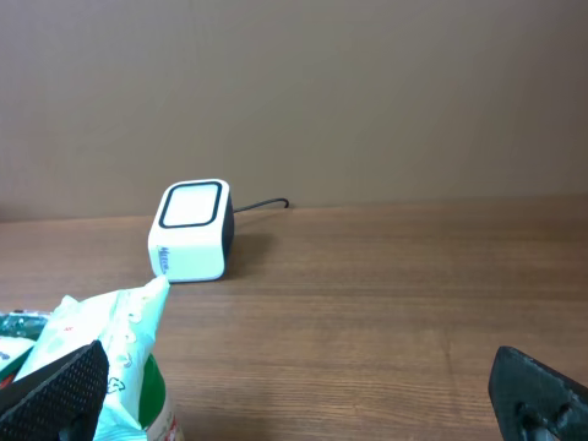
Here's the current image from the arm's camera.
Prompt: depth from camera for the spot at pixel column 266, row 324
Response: Around 39.3 centimetres.

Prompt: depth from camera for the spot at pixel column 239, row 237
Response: Around 56.9 centimetres.

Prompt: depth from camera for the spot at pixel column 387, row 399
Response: Around 29.8 centimetres.

